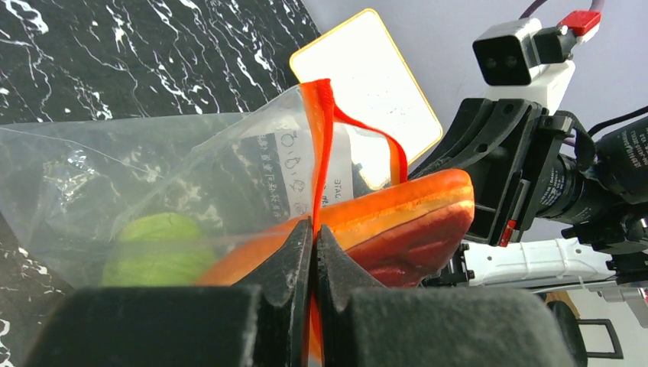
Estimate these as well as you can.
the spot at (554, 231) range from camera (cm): 71.8
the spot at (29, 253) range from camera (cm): 28.2
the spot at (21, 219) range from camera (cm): 28.5
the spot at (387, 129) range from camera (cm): 64.7
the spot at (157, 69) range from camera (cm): 42.8
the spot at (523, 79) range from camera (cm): 23.9
